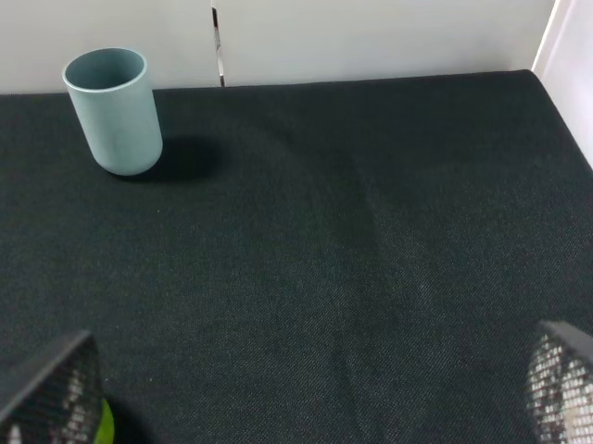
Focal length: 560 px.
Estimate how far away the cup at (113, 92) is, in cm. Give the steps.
Actual span: about 11.4 cm
Endpoints: (97, 50), (143, 170)
Span in the image = sqrt((143 - 97)^2 + (170 - 50)^2) = 129 px
Depth = focal length * actual span / span in the image = 560 * 11.4 / 129 = 49.5 cm
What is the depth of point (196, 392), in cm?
39.5
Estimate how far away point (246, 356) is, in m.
0.414
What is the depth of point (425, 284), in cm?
45.9
